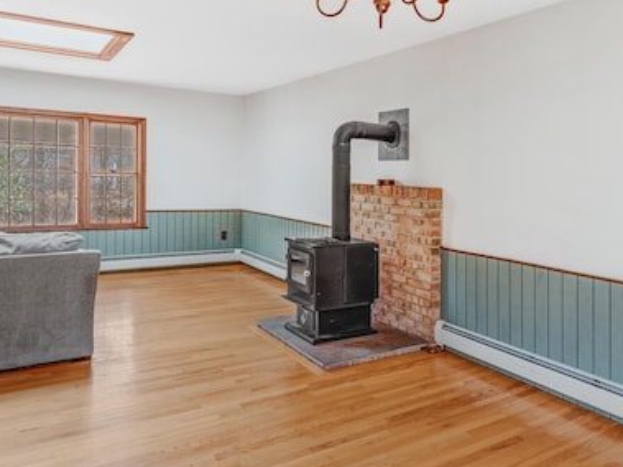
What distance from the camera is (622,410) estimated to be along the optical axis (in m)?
2.80

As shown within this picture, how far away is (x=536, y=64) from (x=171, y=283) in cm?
484

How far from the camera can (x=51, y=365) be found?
3.97 metres

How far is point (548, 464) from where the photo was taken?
2.45m

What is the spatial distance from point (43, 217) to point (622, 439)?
21.1ft

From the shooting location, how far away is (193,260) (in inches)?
300

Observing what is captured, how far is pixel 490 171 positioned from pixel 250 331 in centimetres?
240

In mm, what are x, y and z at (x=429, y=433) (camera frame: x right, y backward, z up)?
(631, -2790, -1040)

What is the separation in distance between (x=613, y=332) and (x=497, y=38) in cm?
208

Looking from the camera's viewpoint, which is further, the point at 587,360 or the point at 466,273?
the point at 466,273

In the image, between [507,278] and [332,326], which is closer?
[507,278]

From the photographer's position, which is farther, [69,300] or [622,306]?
[69,300]

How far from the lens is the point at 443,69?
3987mm

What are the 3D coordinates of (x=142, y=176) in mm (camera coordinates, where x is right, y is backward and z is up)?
(-2153, -7185, 759)

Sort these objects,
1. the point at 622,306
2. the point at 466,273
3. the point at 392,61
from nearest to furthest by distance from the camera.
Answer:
the point at 622,306
the point at 466,273
the point at 392,61

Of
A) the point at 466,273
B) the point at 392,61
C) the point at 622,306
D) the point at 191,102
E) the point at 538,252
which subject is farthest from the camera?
the point at 191,102

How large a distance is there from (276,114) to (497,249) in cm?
393

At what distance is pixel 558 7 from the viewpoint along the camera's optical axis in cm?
303

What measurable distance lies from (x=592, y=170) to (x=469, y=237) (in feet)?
3.67

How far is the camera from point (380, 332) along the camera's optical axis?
4.36 metres

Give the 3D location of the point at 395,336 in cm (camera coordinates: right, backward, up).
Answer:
(69, -426, -82)

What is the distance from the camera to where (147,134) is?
7.13 m

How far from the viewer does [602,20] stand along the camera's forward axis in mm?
2780
